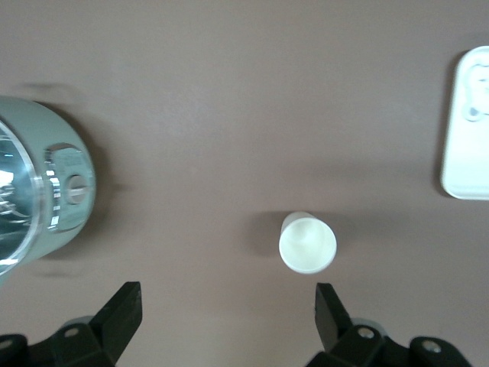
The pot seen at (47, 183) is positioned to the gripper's left.
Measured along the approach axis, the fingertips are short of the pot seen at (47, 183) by 20 cm.
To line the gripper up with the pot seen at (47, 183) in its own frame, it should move 23 cm to the left and 5 cm up.
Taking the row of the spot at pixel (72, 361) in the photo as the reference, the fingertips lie above it.
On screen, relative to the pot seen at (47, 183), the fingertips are lower.
